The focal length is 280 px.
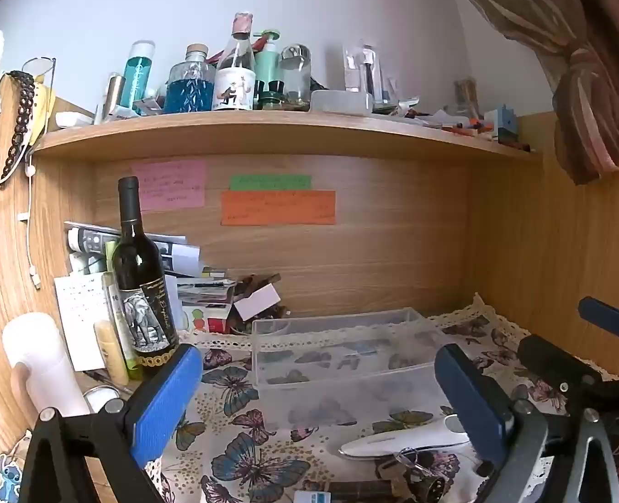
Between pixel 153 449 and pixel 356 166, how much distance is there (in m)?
0.512

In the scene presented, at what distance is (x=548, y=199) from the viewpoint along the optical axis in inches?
13.22

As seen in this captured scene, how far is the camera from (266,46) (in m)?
0.369

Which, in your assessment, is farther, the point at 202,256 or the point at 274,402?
the point at 202,256

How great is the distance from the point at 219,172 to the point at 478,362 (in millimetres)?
539

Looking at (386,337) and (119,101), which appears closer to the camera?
(119,101)

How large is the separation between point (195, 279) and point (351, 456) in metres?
0.319

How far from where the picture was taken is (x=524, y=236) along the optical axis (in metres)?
0.398

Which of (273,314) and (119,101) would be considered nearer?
(119,101)

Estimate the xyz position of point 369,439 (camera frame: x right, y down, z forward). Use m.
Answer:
(0.059, 0.189, 0.233)

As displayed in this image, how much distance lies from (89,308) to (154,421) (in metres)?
0.357

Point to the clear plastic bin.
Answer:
(342,350)

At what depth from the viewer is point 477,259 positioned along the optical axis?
531 mm

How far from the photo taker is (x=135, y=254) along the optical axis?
0.949 ft

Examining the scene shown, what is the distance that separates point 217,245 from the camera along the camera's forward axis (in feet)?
1.592

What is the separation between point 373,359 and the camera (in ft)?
1.355

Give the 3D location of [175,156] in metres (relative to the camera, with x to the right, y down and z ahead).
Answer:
(-0.235, -0.169, 0.432)

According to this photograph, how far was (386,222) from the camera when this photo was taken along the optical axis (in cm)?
53.8
